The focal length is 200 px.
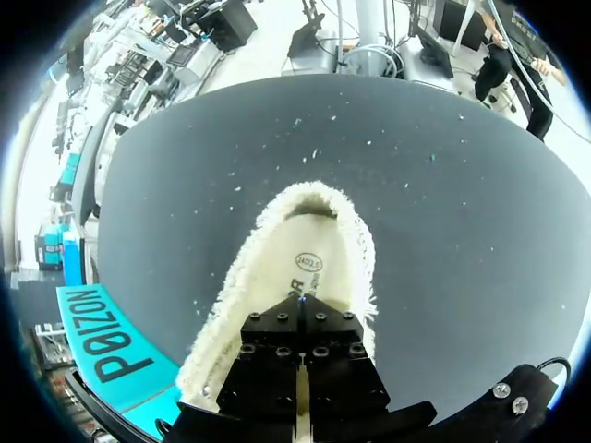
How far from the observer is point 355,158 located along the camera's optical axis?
0.457 ft

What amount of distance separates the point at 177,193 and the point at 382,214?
0.211m

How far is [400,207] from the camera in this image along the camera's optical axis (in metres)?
0.128

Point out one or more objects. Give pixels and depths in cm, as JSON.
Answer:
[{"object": "printed insole", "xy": [309, 262], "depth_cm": 11.4}, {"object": "shoe", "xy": [319, 208], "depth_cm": 10.4}]

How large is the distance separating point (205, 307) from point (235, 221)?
9.6cm

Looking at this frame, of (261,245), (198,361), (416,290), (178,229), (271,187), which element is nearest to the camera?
(198,361)

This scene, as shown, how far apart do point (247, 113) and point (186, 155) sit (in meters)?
0.089

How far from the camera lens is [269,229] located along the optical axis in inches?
3.97

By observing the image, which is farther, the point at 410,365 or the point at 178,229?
the point at 178,229

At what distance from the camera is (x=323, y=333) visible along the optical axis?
0.074 metres

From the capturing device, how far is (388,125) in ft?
0.437

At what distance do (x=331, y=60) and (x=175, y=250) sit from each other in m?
0.940

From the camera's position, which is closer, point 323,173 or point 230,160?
point 323,173

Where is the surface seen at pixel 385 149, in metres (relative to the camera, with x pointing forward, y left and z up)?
(0.133, -0.065, 0.060)

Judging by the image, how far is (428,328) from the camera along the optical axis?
4.49 inches

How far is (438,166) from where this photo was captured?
0.396 feet

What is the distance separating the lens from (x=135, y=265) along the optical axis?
21.5 cm

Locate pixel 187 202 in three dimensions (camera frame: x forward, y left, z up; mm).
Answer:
(183, 122, 27)
